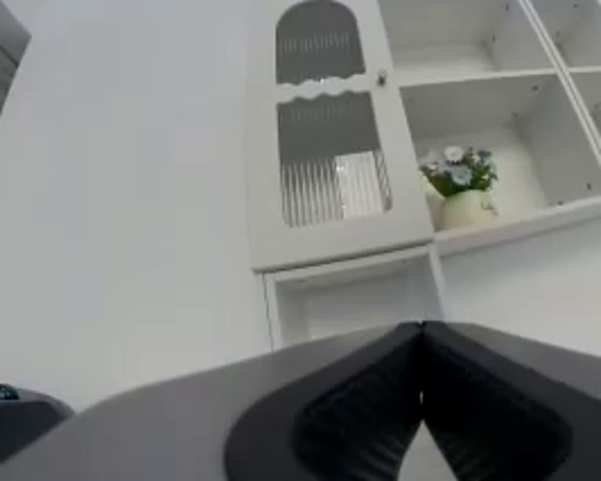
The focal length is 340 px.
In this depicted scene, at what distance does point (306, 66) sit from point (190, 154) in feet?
1.39

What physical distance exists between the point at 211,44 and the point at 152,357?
2.897ft

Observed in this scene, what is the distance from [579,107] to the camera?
20.25 inches

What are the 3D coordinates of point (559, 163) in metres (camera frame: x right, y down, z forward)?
(0.594, -0.160, 0.627)

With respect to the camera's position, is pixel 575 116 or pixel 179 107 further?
pixel 179 107

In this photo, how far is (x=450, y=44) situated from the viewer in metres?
0.84

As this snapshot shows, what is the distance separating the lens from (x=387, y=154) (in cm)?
56.2

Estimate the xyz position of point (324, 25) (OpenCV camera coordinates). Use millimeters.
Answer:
(27, -458, 653)

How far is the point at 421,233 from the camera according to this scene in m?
0.52

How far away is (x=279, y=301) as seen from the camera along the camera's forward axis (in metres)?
0.59

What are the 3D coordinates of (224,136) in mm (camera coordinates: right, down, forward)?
(-208, -266, 910)

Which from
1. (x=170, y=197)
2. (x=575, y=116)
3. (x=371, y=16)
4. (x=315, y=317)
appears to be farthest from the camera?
(x=170, y=197)

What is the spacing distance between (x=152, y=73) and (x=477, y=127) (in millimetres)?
987

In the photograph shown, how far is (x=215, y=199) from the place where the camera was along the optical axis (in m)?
0.88

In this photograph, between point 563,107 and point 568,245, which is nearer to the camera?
point 563,107

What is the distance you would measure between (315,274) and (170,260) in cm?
45.7

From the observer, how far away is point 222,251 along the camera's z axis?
85.0 centimetres

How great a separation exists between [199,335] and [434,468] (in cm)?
58.2

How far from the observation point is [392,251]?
0.55 metres

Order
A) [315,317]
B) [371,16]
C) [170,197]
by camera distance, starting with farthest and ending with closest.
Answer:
[170,197] → [315,317] → [371,16]

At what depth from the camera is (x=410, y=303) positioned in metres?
0.76

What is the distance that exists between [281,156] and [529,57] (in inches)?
26.03

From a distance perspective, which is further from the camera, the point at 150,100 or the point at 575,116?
the point at 150,100
